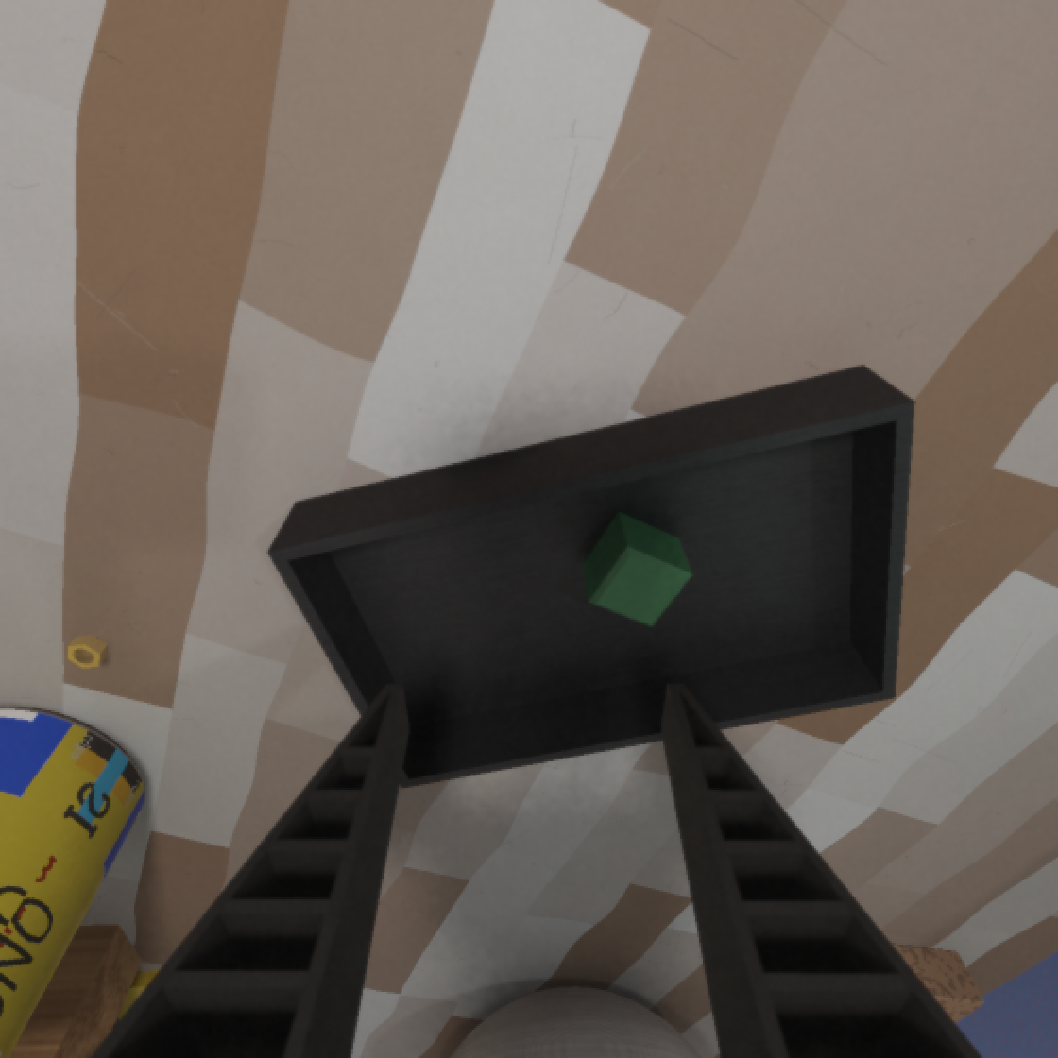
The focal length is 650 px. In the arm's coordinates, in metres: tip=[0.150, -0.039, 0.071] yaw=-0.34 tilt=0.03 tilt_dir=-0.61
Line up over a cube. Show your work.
Cube: pixel (635, 569)
Going straight down, the gripper lands at: (528, 541)
Offset right in the image ~ 0.028 m
Offset up in the image ~ 0.005 m, after correcting for the viewing angle (in raw pixels, the point is below the landing spot)
Image right, in the arm's axes = (cos(yaw), sin(yaw)) = (cos(-0.34), sin(-0.34)) = (0.943, -0.333)
Image up, in the arm's axes = (-sin(yaw), cos(yaw)) = (0.333, 0.943)
Move = offset right * image right + offset up * image up = 0.028 * (0.943, -0.333) + 0.005 * (0.333, 0.943) = (0.028, -0.005) m
Target = tip + move = (0.150, -0.039) + (0.028, -0.005) = (0.178, -0.044) m
Length of the move = sqrt(0.028**2 + (-0.005)**2) = 0.028 m
Lined up before the move (within 0.02 m)? 0.028 >= 0.02, so no
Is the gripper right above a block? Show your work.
Block: pixel (82, 996)
Going straight down, the gripper lands at: (528, 541)
Offset right in the image ~ -0.197 m
Offset up in the image ~ -0.214 m
Image right, in the arm's axes = (cos(yaw), sin(yaw)) = (cos(-0.34), sin(-0.34)) = (0.943, -0.333)
Image up, in the arm's axes = (-sin(yaw), cos(yaw)) = (0.333, 0.943)
Move = offset right * image right + offset up * image up = -0.197 * (0.943, -0.333) + (-0.214) * (0.333, 0.943) = (-0.257, -0.136) m
Target = tip + move = (0.150, -0.039) + (-0.257, -0.136) = (-0.107, -0.175) m
Length of the move = sqrt((-0.257)**2 + (-0.136)**2) = 0.291 m
Lined up (within 0.02 m)? 0.291 >= 0.02, so no
